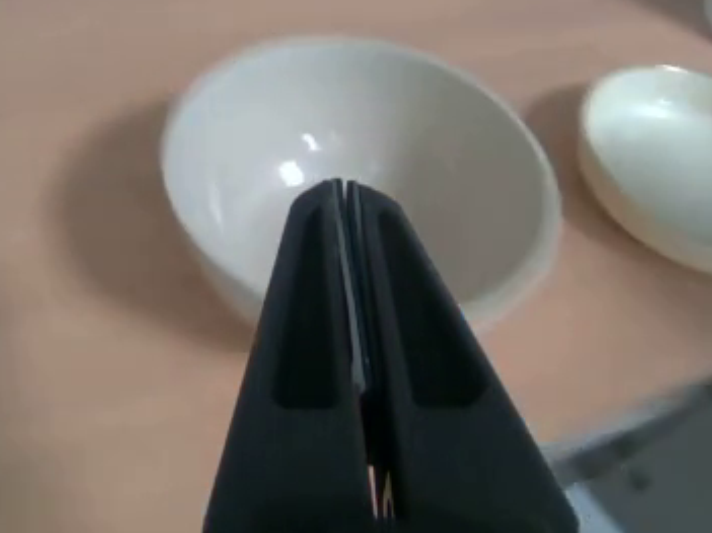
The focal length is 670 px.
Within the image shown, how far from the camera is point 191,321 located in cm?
27.3

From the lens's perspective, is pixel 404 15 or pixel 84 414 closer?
pixel 84 414

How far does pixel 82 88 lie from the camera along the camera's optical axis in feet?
1.085

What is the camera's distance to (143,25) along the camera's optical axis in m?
0.370

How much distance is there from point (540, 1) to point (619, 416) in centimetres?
30.9

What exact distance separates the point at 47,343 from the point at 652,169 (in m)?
0.316

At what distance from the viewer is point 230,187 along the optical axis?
276 millimetres

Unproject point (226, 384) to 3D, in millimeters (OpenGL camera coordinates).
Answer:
(-52, -46, -261)

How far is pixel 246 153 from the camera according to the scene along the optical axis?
28.3 cm

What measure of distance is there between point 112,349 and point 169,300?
3.1 cm

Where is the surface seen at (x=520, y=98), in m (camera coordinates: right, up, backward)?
(0.097, 0.101, -0.402)

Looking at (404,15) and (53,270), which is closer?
(53,270)

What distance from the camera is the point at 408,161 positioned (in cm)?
30.1

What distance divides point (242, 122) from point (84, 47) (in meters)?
0.138

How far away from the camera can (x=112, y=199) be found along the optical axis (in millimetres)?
297

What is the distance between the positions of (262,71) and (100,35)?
0.142 meters

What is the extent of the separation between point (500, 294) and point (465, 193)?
70 mm

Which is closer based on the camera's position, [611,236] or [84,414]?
[84,414]

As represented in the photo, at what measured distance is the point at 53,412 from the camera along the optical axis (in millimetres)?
241

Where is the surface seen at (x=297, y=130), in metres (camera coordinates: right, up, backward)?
(-0.027, 0.062, -0.297)

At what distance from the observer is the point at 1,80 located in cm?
32.3
